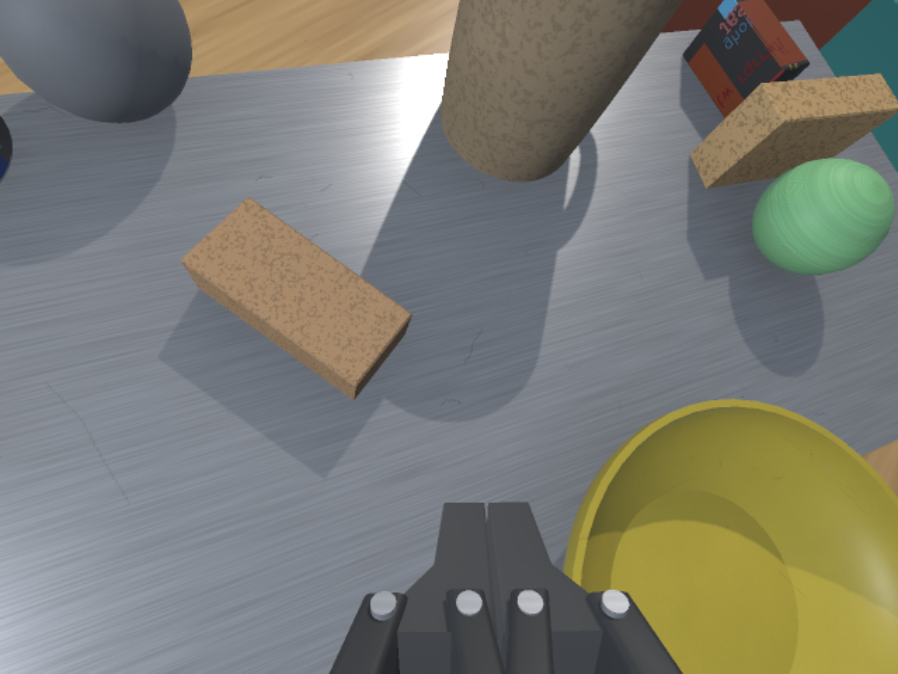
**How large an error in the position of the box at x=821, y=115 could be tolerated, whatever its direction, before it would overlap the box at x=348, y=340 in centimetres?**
19

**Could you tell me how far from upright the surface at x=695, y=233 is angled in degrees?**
90

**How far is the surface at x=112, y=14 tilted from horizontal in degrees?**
50

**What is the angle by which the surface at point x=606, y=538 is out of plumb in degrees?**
61

